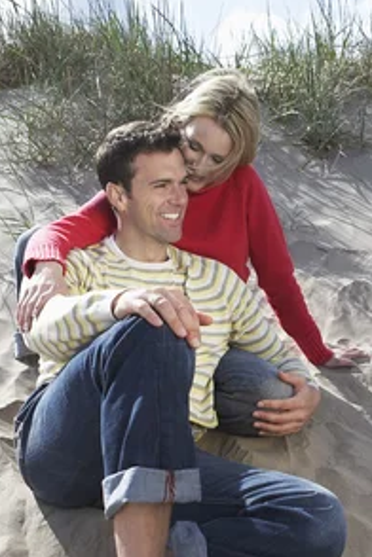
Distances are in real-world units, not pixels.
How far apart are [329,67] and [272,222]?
103 inches

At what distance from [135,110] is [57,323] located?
10.2ft

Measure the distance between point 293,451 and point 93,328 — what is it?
0.96 metres

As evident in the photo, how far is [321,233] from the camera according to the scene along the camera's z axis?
4441 mm

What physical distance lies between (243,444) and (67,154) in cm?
261

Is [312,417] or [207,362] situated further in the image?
[312,417]

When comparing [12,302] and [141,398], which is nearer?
[141,398]

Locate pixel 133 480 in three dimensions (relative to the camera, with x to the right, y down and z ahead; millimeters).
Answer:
(-103, 397, 1787)

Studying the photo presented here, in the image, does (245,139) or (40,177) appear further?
(40,177)

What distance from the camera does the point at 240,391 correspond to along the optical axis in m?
2.65

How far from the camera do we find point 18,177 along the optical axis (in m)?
4.86

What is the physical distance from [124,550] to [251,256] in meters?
1.40

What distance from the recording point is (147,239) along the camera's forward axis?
8.13ft

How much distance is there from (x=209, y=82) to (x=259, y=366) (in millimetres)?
822

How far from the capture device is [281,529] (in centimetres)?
196

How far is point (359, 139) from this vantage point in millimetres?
5131

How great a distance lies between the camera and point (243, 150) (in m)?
2.76

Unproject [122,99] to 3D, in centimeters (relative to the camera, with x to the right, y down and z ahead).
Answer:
(-34, -96, 514)

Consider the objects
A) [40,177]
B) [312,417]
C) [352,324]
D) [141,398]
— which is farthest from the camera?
[40,177]

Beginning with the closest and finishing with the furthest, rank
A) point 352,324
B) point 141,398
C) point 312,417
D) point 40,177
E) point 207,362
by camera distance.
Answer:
point 141,398 < point 207,362 < point 312,417 < point 352,324 < point 40,177

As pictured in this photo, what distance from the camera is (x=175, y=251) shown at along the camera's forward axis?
2603mm

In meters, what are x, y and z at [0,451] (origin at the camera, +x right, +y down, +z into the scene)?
(-0.54, 0.50, 2.64)

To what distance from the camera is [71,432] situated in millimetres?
2048
